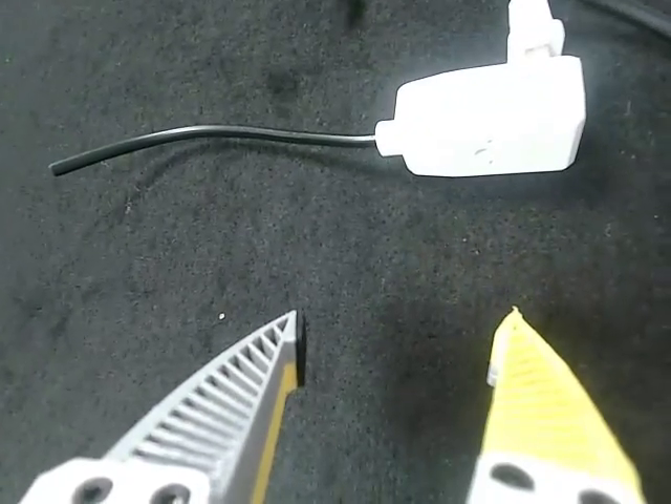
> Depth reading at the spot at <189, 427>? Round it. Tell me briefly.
Seen from the camera, the spot at <189, 427> lies at a depth of 9 cm.
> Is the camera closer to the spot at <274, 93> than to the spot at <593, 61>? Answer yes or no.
no
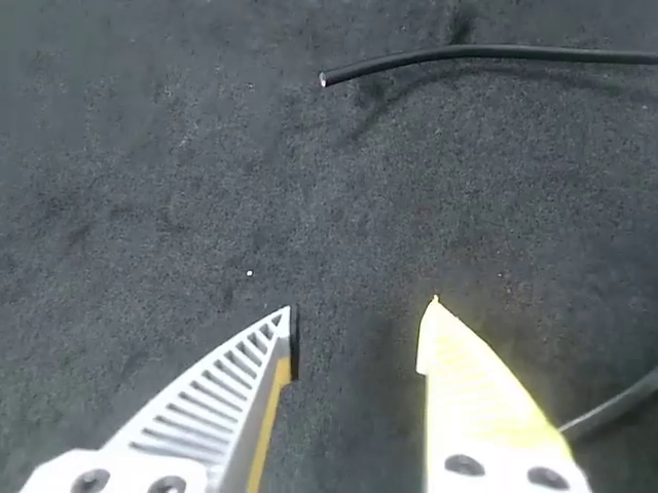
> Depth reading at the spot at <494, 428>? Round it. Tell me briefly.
Seen from the camera, the spot at <494, 428> lies at a depth of 9 cm.
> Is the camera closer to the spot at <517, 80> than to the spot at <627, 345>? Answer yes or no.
no
